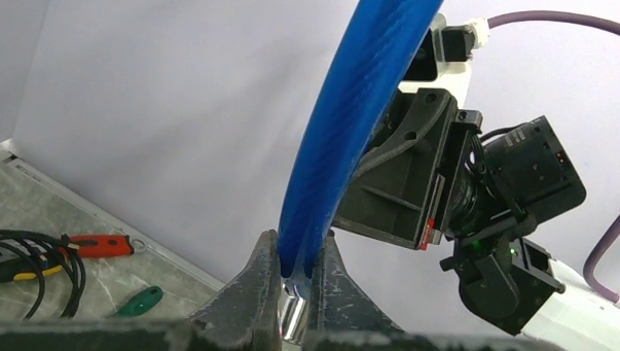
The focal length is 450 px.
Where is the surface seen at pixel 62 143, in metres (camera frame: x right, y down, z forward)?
(-0.388, -0.050, 0.705)

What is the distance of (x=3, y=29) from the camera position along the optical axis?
56.8 cm

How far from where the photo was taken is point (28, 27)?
1.986 feet

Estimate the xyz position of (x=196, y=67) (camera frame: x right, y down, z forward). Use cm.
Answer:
(-15.4, -14.7, 61.4)

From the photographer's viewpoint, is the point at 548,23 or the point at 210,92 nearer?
the point at 548,23

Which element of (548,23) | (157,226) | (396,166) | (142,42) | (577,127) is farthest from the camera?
(157,226)

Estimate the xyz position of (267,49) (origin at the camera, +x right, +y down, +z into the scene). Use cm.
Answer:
(-5.5, -16.4, 58.8)

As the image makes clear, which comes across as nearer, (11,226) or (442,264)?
(442,264)

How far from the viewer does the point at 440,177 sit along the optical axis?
0.912 ft

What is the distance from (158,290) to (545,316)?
1.594 ft

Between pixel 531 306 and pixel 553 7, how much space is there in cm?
36.1

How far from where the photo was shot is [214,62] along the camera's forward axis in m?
0.606

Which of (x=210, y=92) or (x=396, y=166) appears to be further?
(x=210, y=92)

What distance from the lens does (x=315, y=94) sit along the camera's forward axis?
23.69 inches

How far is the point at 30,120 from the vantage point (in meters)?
0.698

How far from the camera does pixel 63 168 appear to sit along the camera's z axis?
72.4 centimetres

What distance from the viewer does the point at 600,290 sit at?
0.354 m

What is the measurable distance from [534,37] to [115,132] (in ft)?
1.939

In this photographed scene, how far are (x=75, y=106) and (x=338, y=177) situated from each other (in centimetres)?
68.9

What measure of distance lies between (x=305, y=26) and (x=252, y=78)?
0.332 ft

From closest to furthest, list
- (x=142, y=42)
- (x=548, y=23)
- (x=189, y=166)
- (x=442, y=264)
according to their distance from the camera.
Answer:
1. (x=442, y=264)
2. (x=548, y=23)
3. (x=142, y=42)
4. (x=189, y=166)

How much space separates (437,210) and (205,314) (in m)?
0.220

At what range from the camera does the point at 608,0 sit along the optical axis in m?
0.496
